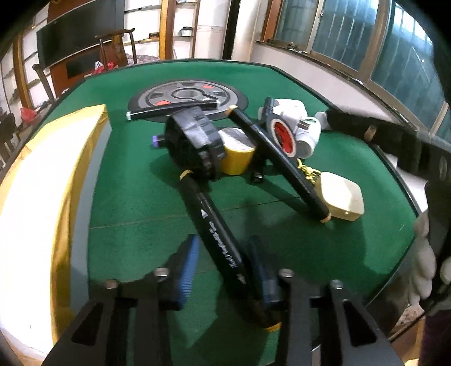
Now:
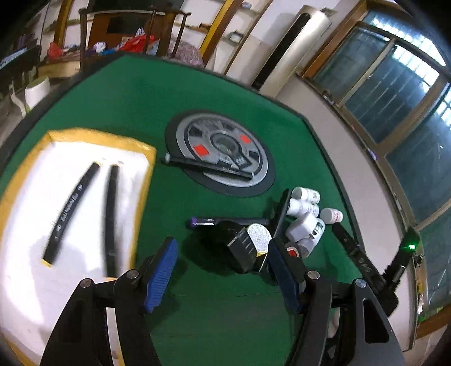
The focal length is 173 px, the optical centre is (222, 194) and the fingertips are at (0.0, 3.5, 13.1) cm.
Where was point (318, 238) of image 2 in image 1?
[317, 135]
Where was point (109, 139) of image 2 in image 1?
[69, 117]
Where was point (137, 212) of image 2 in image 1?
[89, 145]
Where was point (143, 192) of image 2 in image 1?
[96, 133]
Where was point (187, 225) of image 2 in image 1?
[151, 147]
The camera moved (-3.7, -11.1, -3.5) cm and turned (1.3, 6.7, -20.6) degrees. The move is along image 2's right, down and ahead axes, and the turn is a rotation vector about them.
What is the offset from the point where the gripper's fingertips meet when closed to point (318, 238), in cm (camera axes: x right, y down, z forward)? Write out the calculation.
Match in image 1: (317, 135)
Lens distortion: too large to triangulate
Estimated depth ~ 26.1 cm
Right of the camera ~ 16.7 cm
Down from the camera ~ 7.7 cm
From the fingertips = (right, down, depth) - fingertips = (16.7, 7.7, 26.1) - (0.0, 3.5, 13.1) = (16.7, 4.2, 13.0) cm
Would closing now pinch that exact spot? no
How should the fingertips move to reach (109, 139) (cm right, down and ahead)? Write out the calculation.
Match in image 1: (69, 117)
Lens distortion: too large to triangulate
Estimated depth ~ 17.7 cm
Right of the camera ~ -14.3 cm
Down from the camera ~ -6.9 cm
From the fingertips = (right, down, depth) - fingertips = (-14.3, -6.9, 17.7) - (0.0, 3.5, 13.1) = (-14.3, -10.4, 4.6) cm
Would closing now pinch that exact spot? no
